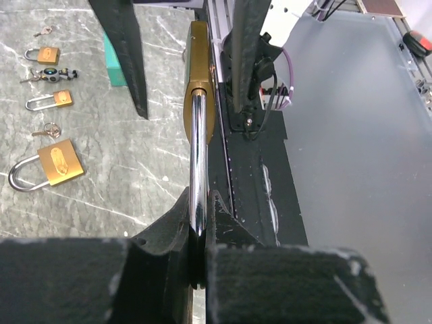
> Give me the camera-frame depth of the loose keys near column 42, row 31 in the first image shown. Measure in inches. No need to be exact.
21 inches
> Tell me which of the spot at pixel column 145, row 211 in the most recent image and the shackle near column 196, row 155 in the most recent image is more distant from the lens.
the spot at pixel column 145, row 211 in the most recent image
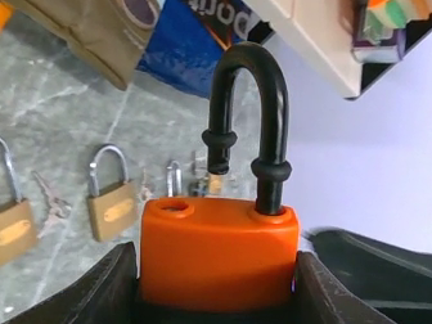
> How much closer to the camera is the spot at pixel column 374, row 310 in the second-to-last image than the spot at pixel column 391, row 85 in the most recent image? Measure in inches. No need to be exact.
33 inches
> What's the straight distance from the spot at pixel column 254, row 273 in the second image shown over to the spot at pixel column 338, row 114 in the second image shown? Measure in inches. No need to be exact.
32 inches
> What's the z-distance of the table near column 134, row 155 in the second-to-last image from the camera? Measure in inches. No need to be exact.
18 inches
